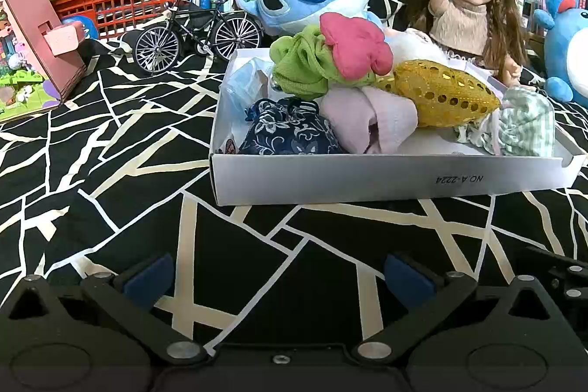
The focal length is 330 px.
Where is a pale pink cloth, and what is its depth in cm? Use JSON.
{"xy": [375, 116], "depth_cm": 19.2}
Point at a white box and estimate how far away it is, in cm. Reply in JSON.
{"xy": [392, 182], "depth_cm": 18.0}
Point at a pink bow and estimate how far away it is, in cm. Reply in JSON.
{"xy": [353, 46], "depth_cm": 17.3}
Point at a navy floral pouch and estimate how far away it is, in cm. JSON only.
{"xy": [290, 129], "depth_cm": 19.1}
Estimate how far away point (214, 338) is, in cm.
12.1
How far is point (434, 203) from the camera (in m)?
0.187
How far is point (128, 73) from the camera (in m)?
0.390
